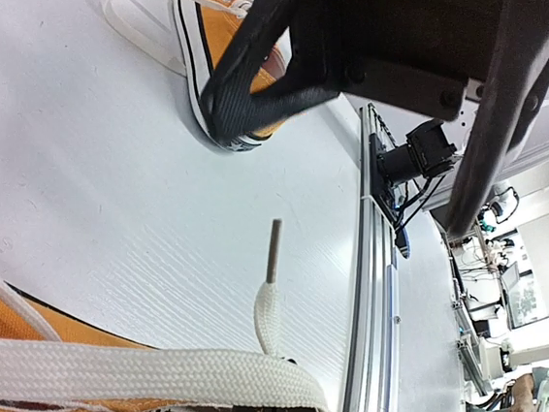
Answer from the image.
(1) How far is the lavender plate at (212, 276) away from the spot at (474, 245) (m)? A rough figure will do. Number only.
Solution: not in view
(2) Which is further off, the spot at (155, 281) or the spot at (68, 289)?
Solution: spot at (155, 281)
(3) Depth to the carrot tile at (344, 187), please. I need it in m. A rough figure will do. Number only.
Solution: no carrot tile visible
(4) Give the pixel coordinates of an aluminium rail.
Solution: (372, 296)
